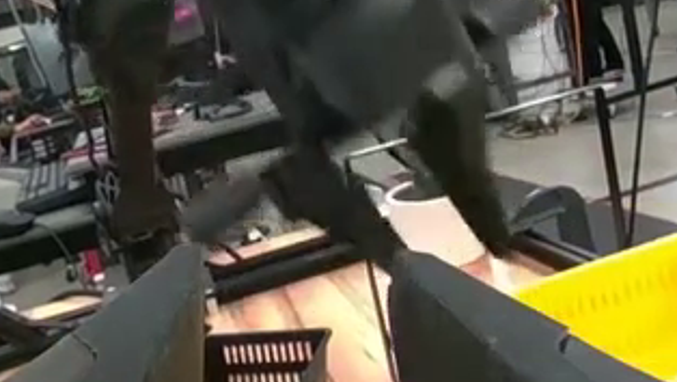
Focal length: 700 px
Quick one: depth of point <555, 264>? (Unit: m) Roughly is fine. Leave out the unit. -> 0.70
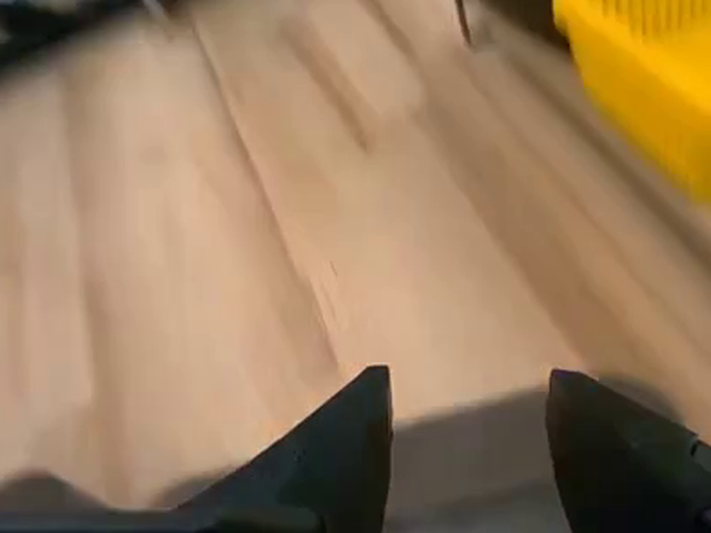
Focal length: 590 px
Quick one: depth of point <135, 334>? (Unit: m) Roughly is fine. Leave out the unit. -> 0.38
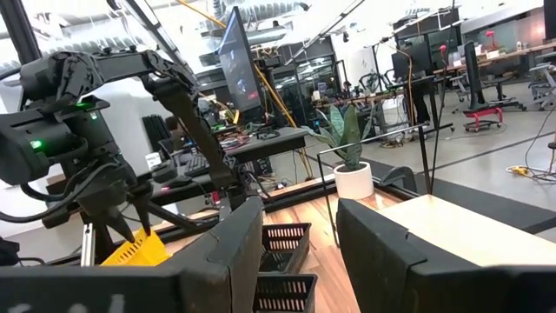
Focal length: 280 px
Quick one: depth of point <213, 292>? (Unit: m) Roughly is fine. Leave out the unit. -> 0.05
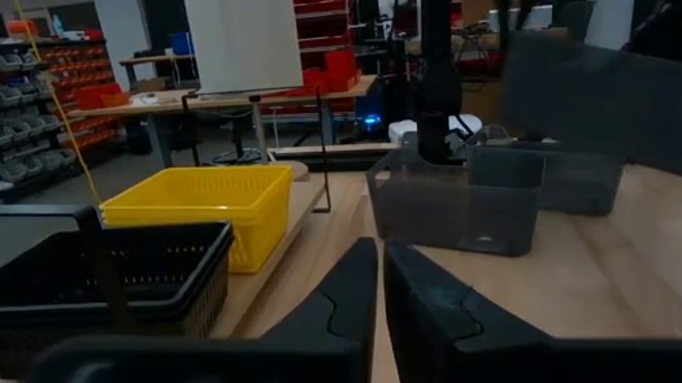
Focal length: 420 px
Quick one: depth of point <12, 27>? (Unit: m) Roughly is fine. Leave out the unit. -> 3.65
